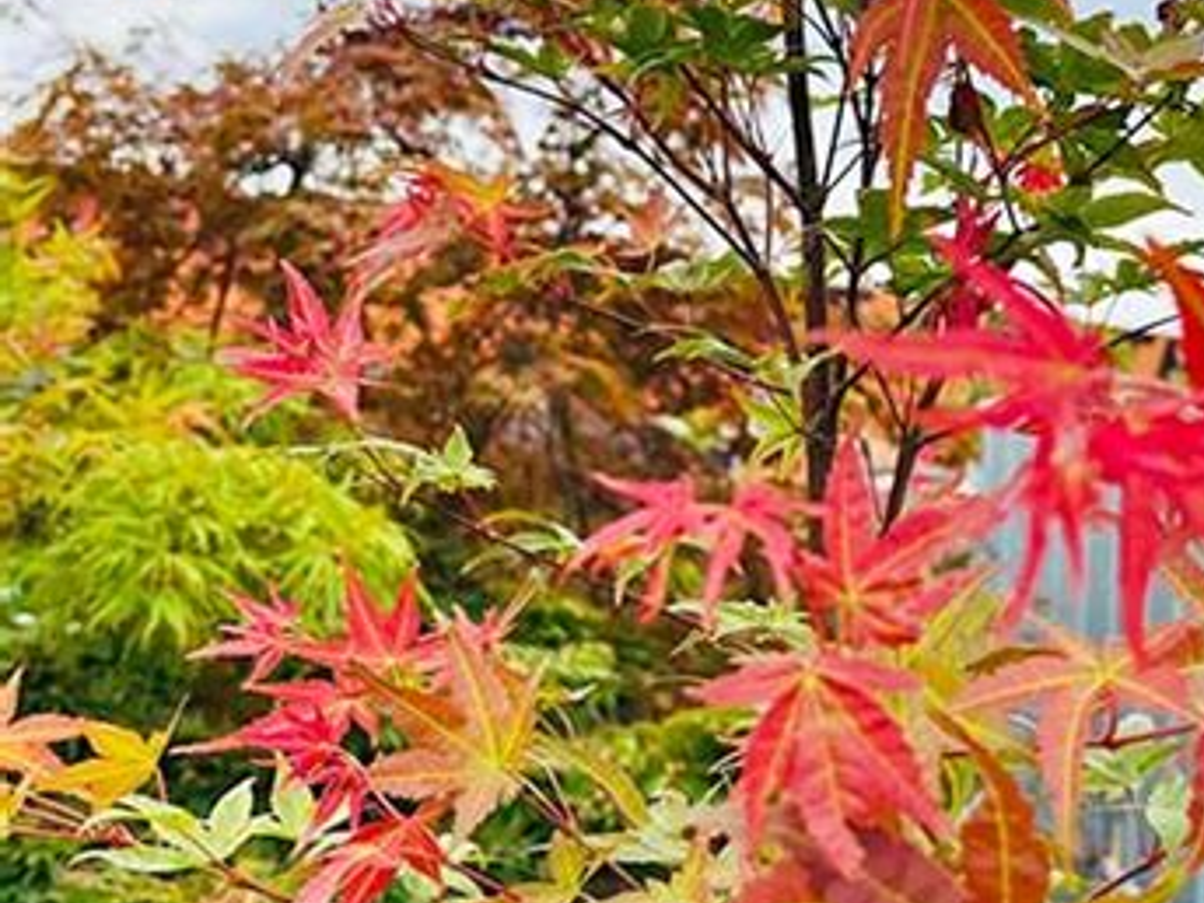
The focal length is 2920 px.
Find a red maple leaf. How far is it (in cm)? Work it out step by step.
Location: (827, 747)
Edges: (750, 659), (936, 831)
Apparent size = √((936 - 750)² + (831 - 659)²) = 253 px
Physical size ≈ 7.8 cm
Depth = focal length · physical size / apparent size = 2920 · 7.8 / 253 = 90.0 cm
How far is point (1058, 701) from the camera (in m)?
0.96
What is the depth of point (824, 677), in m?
0.91
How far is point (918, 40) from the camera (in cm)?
107.2
